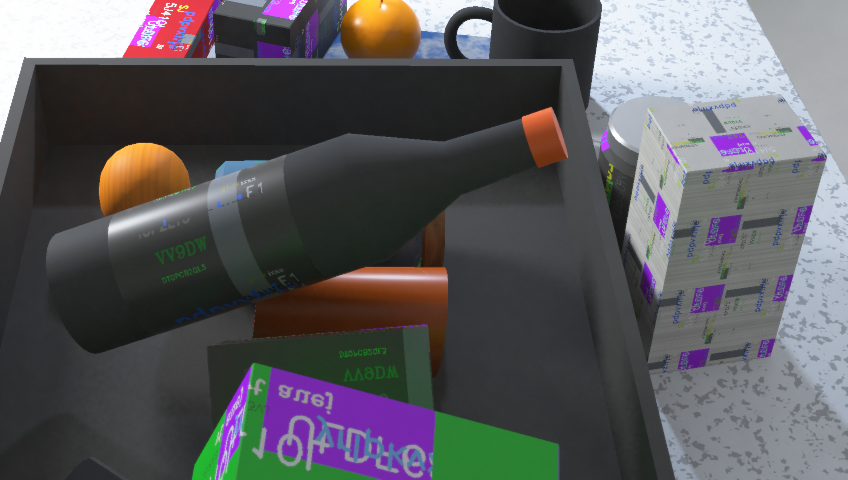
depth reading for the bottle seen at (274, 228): 78.9 cm
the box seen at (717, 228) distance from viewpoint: 84.3 cm
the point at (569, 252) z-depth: 100.0 cm
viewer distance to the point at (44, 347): 90.8 cm
